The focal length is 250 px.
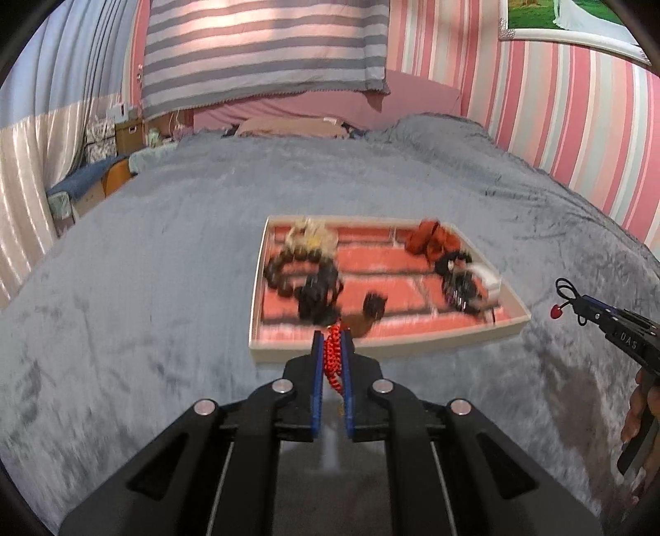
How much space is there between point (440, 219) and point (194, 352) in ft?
1.740

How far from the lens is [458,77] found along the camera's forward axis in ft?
4.765

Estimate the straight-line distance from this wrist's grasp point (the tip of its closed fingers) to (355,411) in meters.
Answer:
0.066

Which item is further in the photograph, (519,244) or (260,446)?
(519,244)

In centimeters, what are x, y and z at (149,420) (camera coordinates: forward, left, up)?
(14.7, 15.6, -12.9)

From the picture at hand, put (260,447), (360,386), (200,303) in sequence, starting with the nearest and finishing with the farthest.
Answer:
(260,447) < (360,386) < (200,303)

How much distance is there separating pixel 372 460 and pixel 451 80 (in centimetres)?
238.7

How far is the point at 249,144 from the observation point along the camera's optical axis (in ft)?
3.304

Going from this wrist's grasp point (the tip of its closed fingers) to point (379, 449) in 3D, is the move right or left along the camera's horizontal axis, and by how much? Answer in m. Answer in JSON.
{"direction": "right", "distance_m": 0.038}

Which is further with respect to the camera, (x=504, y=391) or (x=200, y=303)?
(x=200, y=303)

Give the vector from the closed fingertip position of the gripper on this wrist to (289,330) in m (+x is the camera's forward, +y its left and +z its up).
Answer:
(0.124, 0.042, -0.027)

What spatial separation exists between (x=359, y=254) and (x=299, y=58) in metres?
1.620

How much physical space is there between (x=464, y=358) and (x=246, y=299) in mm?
255

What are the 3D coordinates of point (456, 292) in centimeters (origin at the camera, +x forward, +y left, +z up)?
(30.2, -16.3, -2.8)

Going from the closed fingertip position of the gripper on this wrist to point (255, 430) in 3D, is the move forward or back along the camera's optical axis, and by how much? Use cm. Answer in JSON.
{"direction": "back", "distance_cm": 7.8}

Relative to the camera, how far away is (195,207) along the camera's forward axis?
0.472 m

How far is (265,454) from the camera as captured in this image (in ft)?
0.146

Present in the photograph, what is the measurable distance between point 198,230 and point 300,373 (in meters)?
0.397

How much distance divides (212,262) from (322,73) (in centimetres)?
163.3

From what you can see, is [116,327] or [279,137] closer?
[116,327]

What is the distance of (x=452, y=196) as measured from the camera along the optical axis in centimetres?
68.8

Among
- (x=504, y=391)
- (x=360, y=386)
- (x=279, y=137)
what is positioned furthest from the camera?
(x=279, y=137)

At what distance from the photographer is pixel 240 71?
1205 mm

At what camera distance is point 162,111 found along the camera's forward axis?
1.226m

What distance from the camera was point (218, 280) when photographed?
0.302 m

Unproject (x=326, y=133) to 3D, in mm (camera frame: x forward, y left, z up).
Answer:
(1360, 27, 813)

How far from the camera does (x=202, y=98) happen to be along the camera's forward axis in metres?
1.253
